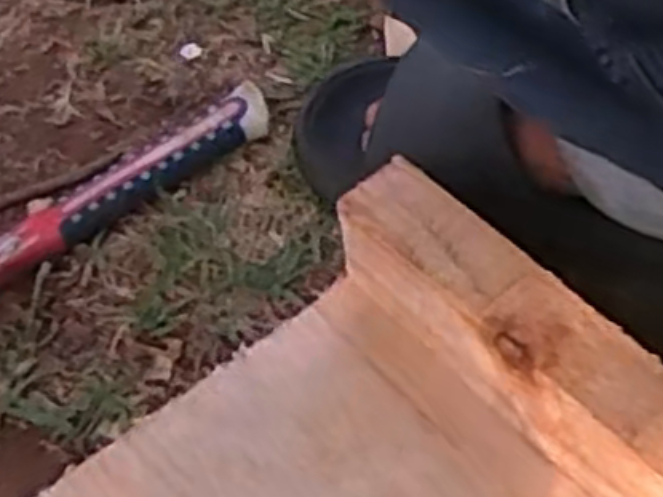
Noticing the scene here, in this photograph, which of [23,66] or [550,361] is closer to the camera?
[550,361]

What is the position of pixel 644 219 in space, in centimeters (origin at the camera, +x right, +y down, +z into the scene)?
(14.8, -1.4, 51.1)

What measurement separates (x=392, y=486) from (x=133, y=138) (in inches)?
10.80

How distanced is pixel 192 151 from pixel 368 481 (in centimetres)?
22.3

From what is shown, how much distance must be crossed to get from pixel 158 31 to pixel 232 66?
0.06 meters

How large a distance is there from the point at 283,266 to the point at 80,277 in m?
0.10

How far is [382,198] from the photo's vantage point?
47.2 centimetres

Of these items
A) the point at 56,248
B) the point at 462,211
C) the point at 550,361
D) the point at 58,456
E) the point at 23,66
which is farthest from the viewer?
the point at 23,66

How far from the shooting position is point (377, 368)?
0.49 metres

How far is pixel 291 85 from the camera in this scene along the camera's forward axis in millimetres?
645

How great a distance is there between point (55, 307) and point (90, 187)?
0.215ft

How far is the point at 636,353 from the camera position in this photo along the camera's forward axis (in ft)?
1.38

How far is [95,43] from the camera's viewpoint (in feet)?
2.21

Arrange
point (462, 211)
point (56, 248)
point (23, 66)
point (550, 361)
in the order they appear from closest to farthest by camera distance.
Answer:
point (550, 361) → point (462, 211) → point (56, 248) → point (23, 66)

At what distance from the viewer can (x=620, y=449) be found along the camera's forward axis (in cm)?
40.5

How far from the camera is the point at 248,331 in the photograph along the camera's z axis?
21.66 inches

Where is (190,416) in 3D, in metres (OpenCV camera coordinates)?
(-0.059, 0.070, 0.476)

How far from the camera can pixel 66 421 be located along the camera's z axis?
20.89 inches

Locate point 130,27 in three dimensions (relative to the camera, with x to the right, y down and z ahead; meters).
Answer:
(-0.125, -0.137, 0.678)

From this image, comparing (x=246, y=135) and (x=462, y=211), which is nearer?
(x=462, y=211)

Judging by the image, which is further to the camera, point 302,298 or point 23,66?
point 23,66

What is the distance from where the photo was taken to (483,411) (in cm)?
47.2

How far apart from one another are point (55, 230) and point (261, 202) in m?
0.11
